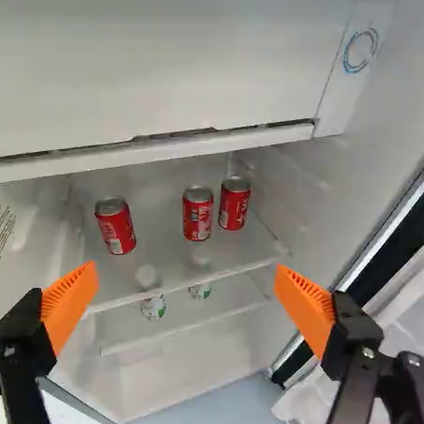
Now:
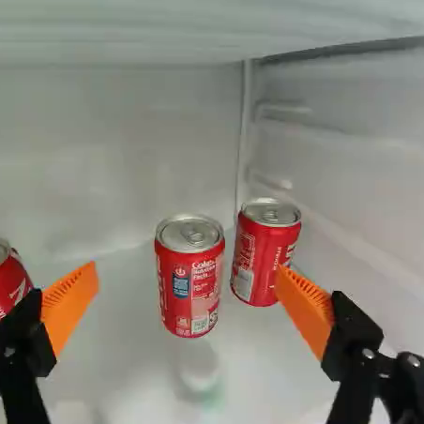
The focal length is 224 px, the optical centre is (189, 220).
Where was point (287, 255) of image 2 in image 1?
[243, 205]
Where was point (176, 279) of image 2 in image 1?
[192, 213]
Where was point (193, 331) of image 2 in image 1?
[199, 238]
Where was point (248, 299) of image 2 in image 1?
[225, 227]
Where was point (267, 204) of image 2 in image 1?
[235, 180]
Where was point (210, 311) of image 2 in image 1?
[207, 229]
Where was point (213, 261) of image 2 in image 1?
[208, 206]
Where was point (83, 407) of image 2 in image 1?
[153, 266]
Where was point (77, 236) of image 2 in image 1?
[132, 195]
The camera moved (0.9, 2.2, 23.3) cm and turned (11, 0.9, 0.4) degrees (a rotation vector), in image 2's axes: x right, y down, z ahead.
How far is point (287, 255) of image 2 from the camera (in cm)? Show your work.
Match in image 1: (243, 205)
Lens distortion: small
Without the rotation = (243, 205) rotated by (-11, -0.9, -0.4) degrees = (240, 248)
Disparity in x = 240 − 287 = -47 px
Pixels from centre = 240 − 189 = 51 px
Depth = (focal length × move right − pixels from centre × move ahead) / disparity = (224 × 0.9 − 51 × 23.3) / (-47) = (201.6 − 1188.3) / (-47) = -986.7 / (-47) = 21.0 cm
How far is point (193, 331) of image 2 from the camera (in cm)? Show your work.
Match in image 1: (199, 238)
Lens distortion: small
Without the rotation = (199, 238) rotated by (-11, -0.9, -0.4) degrees = (196, 282)
Disparity in y = 282 − 331 = -49 px
Pixels from centre = 282 − 220 = 62 px
Depth = (focal length × move down − pixels from centre × move ahead) / disparity = (224 × 2.2 − 62 × 23.3) / (-49) = (492.8 − 1444.6) / (-49) = -951.8 / (-49) = 19.4 cm
